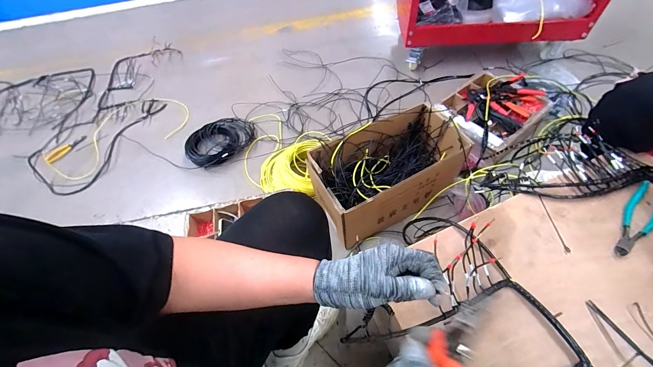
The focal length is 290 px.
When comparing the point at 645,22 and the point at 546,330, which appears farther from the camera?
the point at 645,22

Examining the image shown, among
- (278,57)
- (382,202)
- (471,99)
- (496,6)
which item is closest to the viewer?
(382,202)

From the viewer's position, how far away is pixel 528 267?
0.514 meters

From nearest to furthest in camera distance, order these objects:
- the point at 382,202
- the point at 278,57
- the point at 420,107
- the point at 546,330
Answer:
the point at 546,330, the point at 382,202, the point at 420,107, the point at 278,57

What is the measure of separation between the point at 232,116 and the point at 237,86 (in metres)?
0.317

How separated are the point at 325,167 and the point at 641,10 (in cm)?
160.1

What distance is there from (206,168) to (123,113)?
0.558m

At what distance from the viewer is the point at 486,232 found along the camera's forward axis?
1.826ft

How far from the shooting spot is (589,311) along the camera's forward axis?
0.465 m

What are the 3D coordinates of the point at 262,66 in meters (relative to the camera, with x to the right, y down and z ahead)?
(-0.324, -0.591, 1.443)

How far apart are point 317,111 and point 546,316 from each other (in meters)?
0.972

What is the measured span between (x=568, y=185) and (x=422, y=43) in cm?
85.0

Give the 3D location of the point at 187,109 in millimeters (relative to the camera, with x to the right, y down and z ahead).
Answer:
(-620, -327, 1276)

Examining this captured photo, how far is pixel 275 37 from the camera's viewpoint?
146.5 centimetres

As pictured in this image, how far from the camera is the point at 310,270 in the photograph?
12.94 inches

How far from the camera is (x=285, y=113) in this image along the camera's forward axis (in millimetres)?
1194

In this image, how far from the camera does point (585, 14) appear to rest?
3.499 feet

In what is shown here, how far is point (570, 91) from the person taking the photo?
43.57 inches

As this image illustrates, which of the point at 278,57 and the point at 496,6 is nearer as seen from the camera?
the point at 496,6

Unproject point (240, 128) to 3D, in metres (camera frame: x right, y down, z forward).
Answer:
(-0.345, -0.220, 1.153)

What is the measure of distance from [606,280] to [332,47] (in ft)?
4.472

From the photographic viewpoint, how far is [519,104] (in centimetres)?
99.7

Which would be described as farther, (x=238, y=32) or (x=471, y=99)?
(x=238, y=32)
